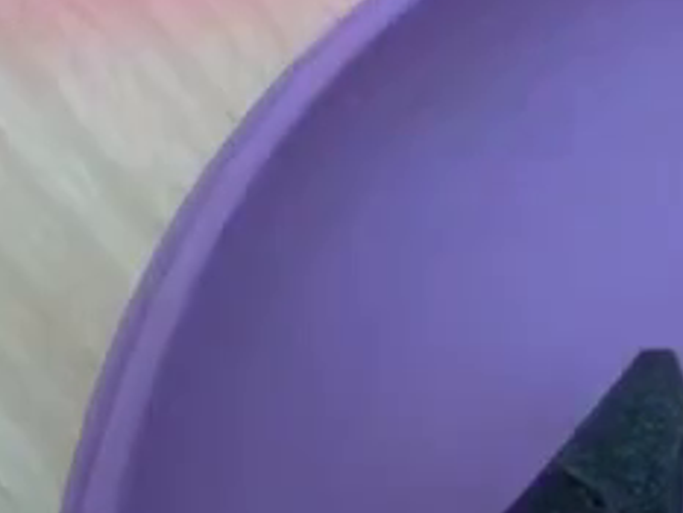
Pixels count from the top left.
how far apart the surface at <109, 142> and the surface at <215, 162>
In centimeters, please. Format: JSON
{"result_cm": 2.0}

Depth reading at the surface at <215, 162> (centimeters)? Format: JSON
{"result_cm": 12.1}

Are the camera and the surface at <561, 268> separated by more than 30 cm? Format: JSON
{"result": false}

